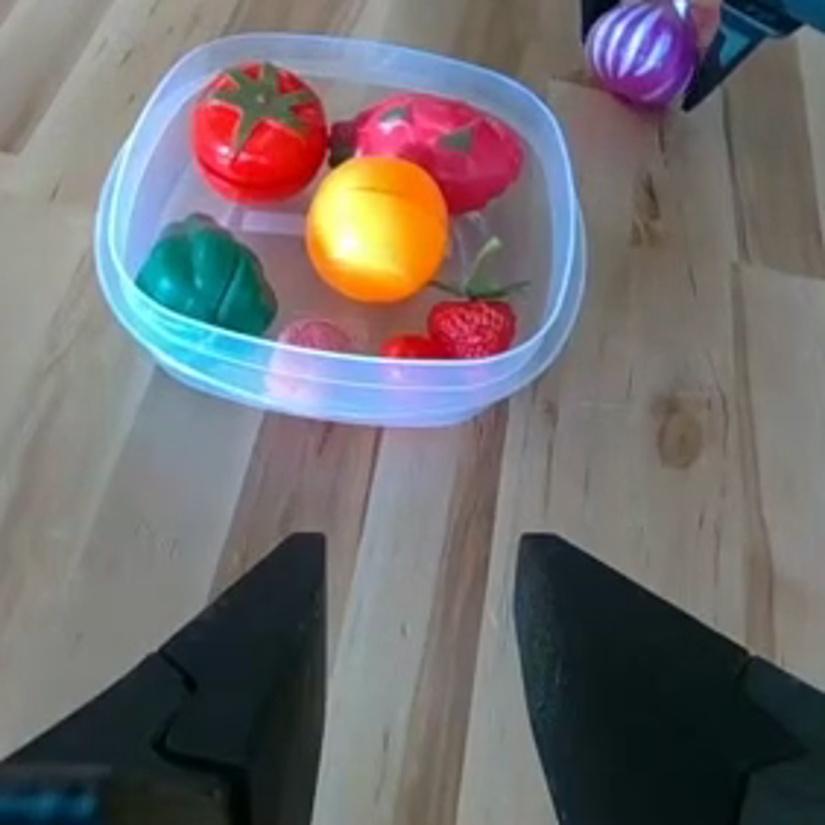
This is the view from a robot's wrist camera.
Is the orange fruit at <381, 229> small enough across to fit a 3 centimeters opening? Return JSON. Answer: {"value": false}
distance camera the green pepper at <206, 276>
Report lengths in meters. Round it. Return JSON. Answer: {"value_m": 0.32}
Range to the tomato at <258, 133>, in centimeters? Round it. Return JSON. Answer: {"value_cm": 35}
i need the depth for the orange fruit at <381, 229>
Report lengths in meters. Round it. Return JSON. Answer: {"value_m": 0.33}
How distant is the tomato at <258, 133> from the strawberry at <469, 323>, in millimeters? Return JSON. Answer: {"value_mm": 108}
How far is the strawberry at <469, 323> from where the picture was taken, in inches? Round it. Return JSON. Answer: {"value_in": 13}
